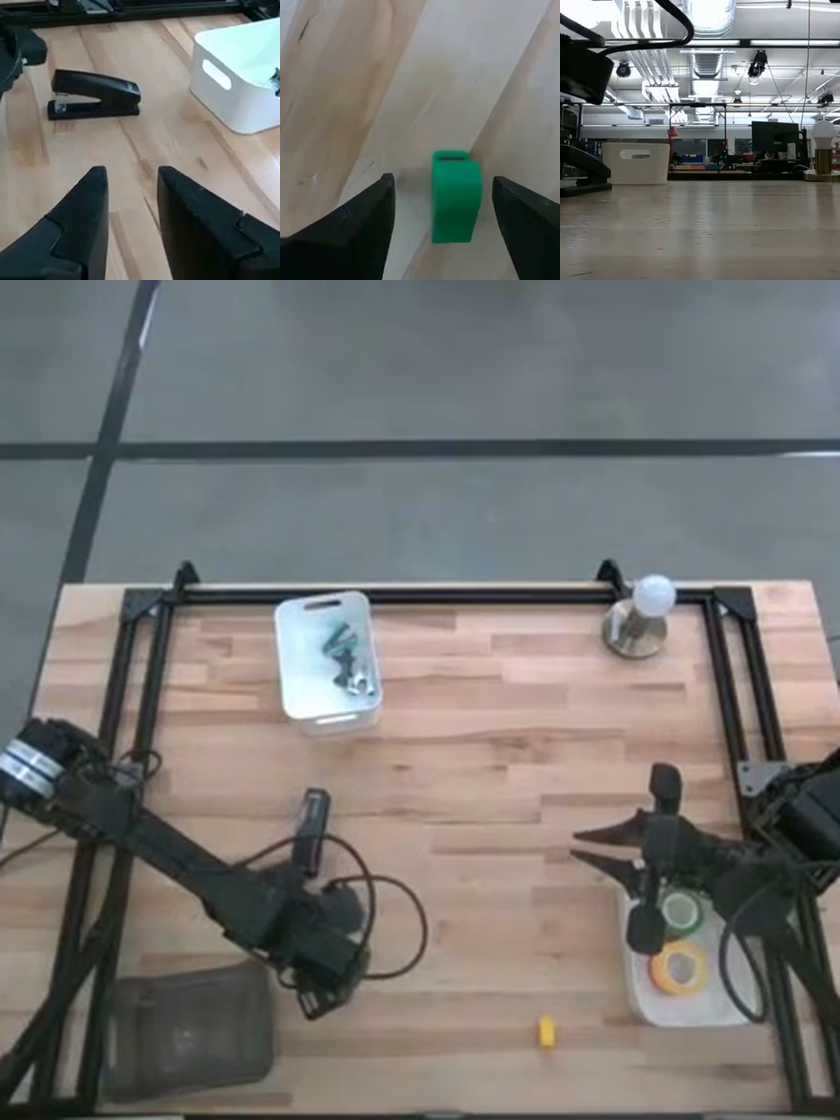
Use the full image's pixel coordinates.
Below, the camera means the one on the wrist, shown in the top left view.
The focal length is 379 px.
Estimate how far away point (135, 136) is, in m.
0.472
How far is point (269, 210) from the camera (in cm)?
39.8
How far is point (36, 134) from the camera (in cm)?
46.6
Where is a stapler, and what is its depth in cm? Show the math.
Position in the image: (96, 94)
Endpoints: (94, 73), (94, 117)
Span in the image = 117 − 73 = 44 px
True span ≈ 5.7 cm
Distance = focal length × true span ÷ span in the image = 379 × 5.7 ÷ 44 = 49.1 cm
